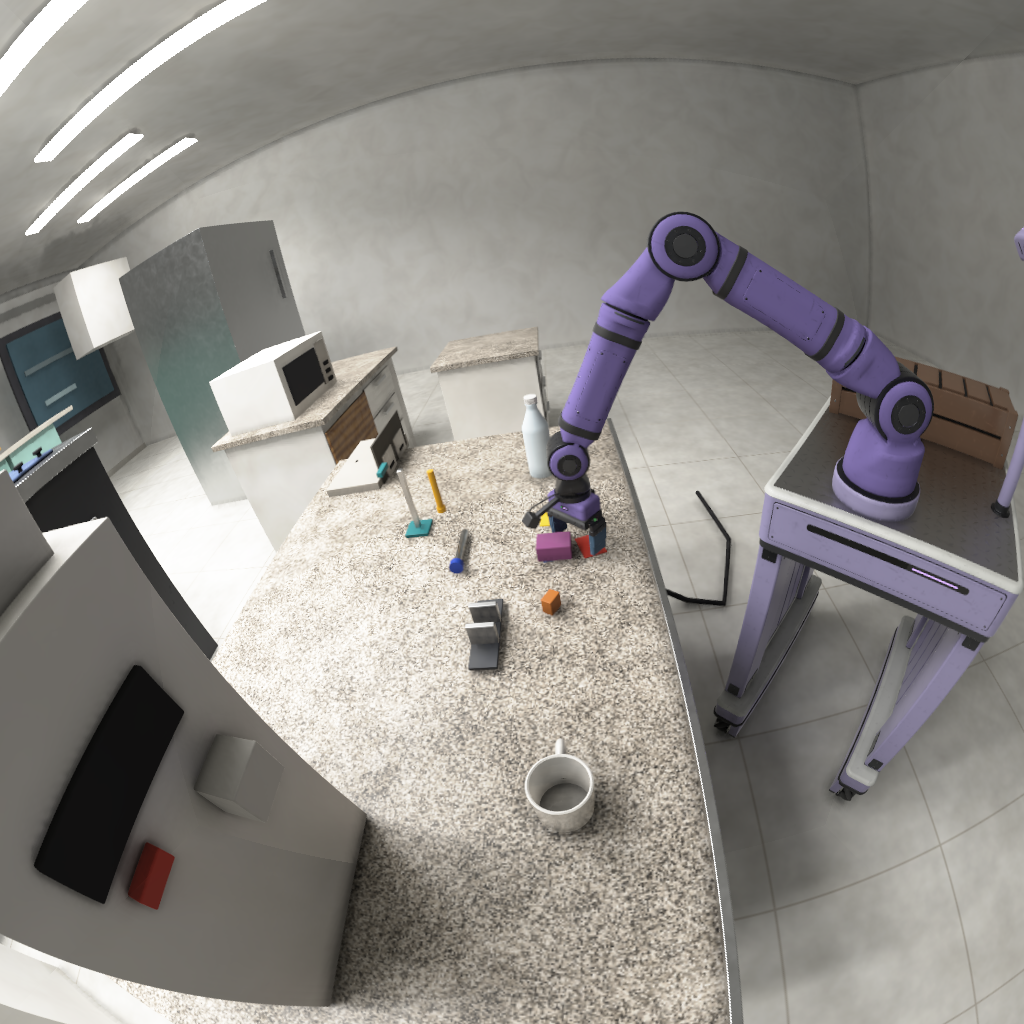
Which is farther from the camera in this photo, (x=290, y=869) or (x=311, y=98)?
(x=311, y=98)

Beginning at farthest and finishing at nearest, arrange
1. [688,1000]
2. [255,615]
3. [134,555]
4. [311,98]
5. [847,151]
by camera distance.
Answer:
[847,151] > [311,98] > [134,555] > [255,615] > [688,1000]

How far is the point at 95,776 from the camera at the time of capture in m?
0.182

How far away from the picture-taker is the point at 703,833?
0.446 metres

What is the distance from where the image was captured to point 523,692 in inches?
27.11

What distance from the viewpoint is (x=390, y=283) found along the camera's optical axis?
16.280 ft

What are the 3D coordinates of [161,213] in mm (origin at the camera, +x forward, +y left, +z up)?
(4179, 4881, 4157)

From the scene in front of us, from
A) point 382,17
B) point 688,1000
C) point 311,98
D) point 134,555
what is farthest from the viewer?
point 311,98

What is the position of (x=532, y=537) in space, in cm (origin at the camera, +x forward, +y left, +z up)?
(101.4, -4.5, -5.6)

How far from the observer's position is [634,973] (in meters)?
0.317

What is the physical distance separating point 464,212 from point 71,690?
5.526 meters

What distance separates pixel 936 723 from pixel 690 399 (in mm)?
2975

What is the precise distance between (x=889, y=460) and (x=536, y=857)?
0.820m

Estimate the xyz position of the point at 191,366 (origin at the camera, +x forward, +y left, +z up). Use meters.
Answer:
(2.788, 2.409, 1.094)

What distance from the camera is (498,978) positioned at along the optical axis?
1.100 ft

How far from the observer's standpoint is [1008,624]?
1167 millimetres

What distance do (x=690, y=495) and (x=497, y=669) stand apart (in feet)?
6.581

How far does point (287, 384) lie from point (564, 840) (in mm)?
2305

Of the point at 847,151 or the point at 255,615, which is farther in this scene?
the point at 847,151

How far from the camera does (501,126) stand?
12.637ft

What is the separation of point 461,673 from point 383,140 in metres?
5.678

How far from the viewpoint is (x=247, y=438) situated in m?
2.163

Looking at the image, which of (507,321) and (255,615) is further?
(507,321)
